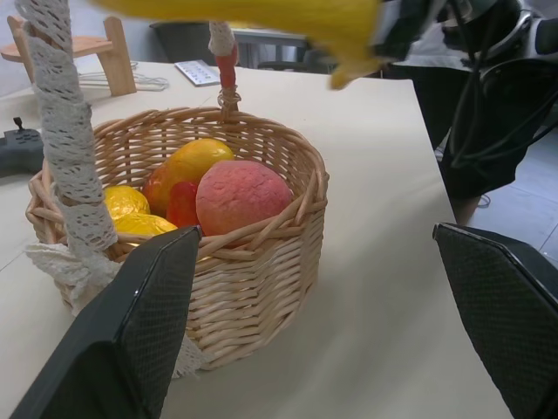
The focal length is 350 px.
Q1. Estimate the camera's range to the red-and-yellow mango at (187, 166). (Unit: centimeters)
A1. 27.8 centimeters.

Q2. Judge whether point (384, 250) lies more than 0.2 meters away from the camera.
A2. Yep.

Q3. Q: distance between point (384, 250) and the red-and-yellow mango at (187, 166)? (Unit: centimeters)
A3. 19.3 centimeters.

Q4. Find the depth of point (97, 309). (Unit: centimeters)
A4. 6.1 centimeters.

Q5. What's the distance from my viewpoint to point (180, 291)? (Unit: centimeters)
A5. 8.4 centimeters.

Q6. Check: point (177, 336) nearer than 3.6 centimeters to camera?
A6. Nope.

